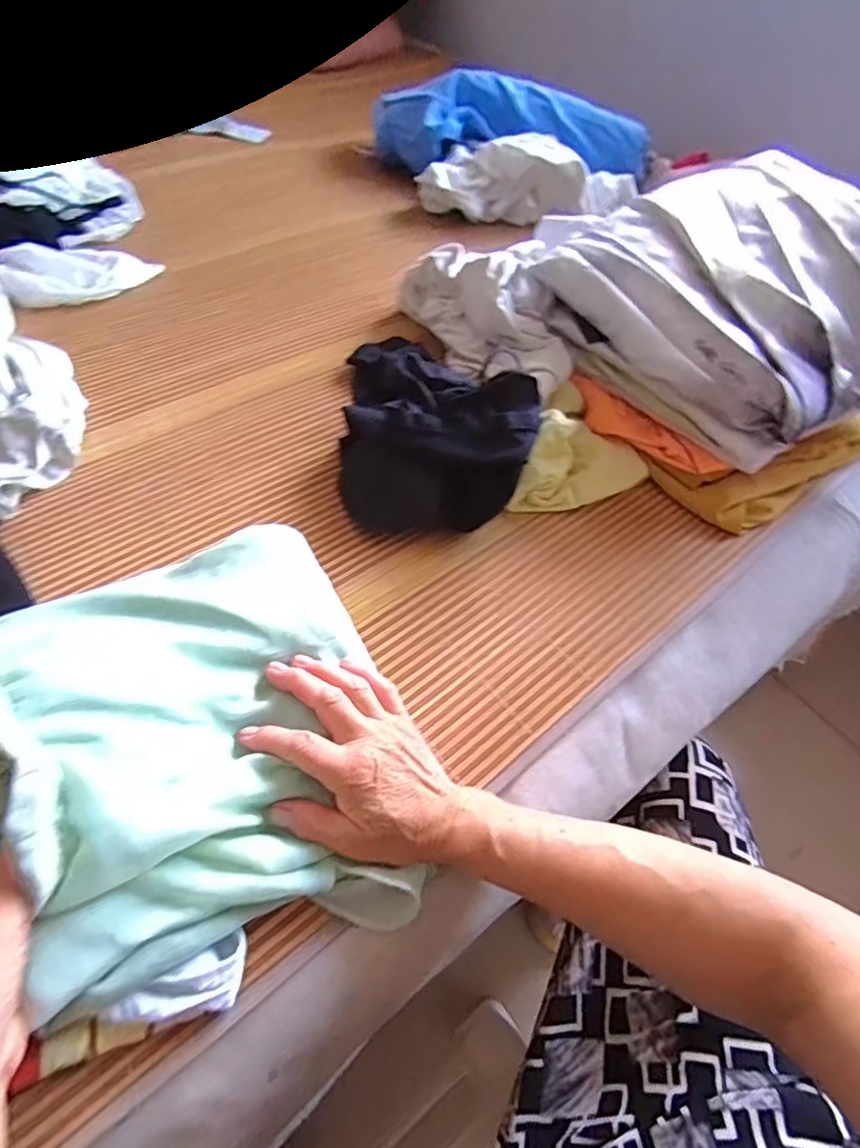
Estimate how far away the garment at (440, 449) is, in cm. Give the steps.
Edge pixels: (340, 439), (536, 439)
Actual span ≈ 19.1 cm
Apparent span = 536 − 340 = 196 px
Focal length ≈ 570 px
Depth = focal length × actual span ÷ apparent span = 570 × 19.1 ÷ 196 = 55.5 cm
